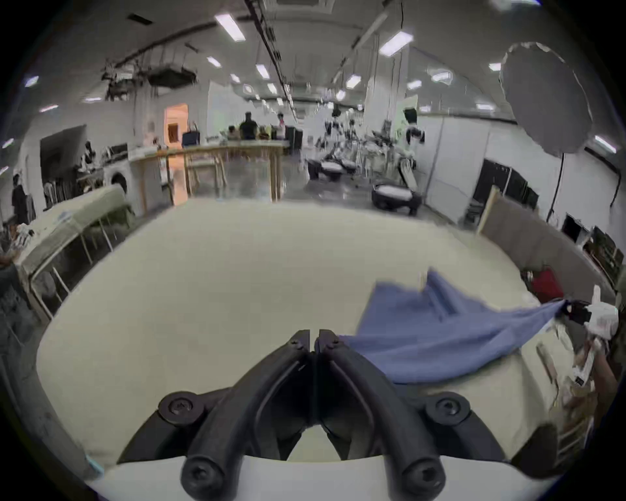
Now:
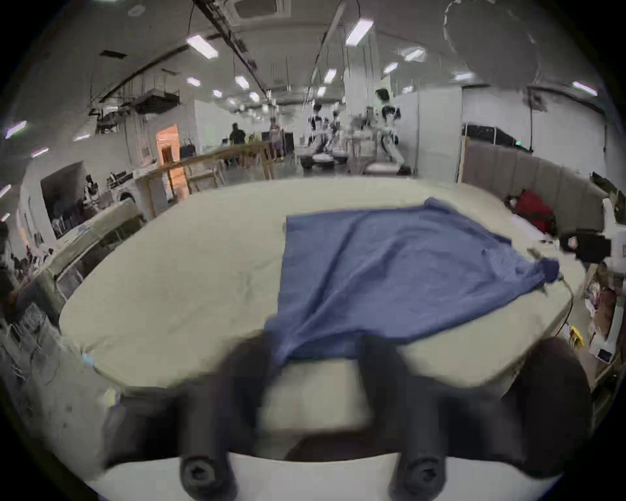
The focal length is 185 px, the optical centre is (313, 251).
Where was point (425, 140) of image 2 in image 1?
[440, 168]
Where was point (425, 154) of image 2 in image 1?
[438, 182]
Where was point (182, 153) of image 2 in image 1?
[185, 139]
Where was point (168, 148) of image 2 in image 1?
[175, 125]
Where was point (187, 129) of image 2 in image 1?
[197, 110]
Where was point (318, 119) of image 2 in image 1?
[335, 126]
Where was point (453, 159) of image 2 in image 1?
[466, 194]
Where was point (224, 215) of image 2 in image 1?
[219, 264]
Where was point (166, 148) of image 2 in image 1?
[173, 125]
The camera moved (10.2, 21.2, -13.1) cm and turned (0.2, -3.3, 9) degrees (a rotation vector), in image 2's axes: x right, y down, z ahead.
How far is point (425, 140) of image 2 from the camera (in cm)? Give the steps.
Match in image 1: (440, 168)
Lens distortion: too large to triangulate
Estimated depth ≈ 249.2 cm
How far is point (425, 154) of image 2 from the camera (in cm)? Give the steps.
Match in image 1: (438, 182)
Lens distortion: too large to triangulate
Estimated depth ≈ 260.5 cm
